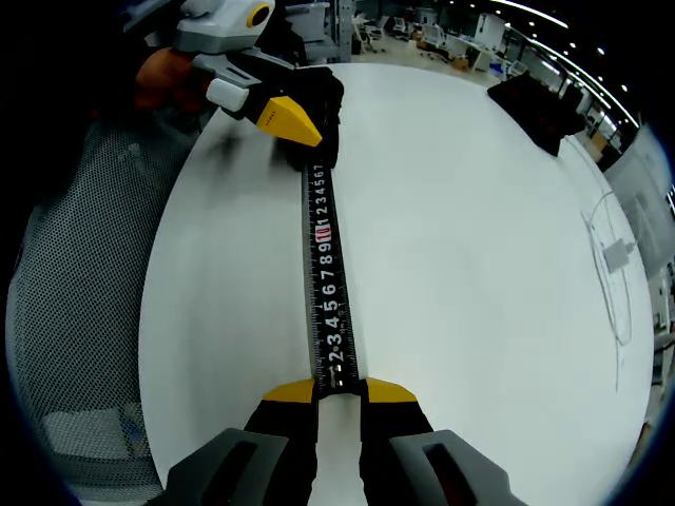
For a two-finger grasp, how wide is the tape measure near x=329, y=315? -> Around 0.9 in.
Tell me the distance from the viewpoint to the tape measure near x=329, y=315. -> Around 4.6 in.
